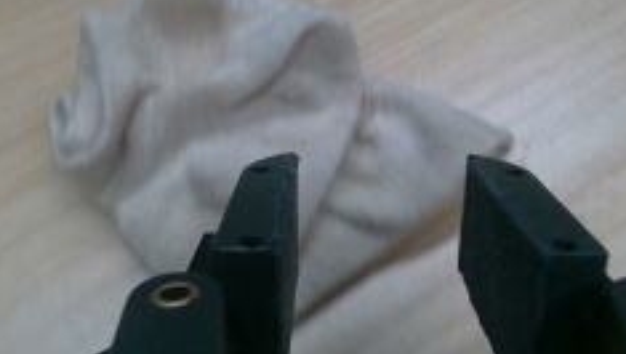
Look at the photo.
(1) What's the distance between pixel (622,158) and pixel (86,147)?
[a] 84 millimeters [b] 51 millimeters [c] 31 millimeters [d] 138 millimeters
Solution: d
(2) What's the range from the camera to pixel (310,238)?
[a] 137 millimeters [b] 272 millimeters
Solution: a
(3) Could you check which is nearer to the camera, pixel (142,304) or pixel (622,158)?
[a] pixel (622,158) [b] pixel (142,304)
Solution: b
